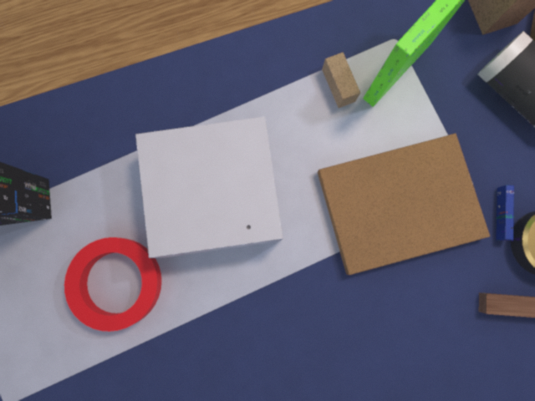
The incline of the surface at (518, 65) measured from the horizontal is 30°.
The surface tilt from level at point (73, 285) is 0°.
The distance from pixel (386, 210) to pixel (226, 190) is 20.3 centimetres.
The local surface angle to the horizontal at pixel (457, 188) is 0°.
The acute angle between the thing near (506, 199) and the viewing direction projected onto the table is 4°.
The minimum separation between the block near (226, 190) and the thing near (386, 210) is 6.0 centimetres.
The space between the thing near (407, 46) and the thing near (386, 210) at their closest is 6.5 centimetres.
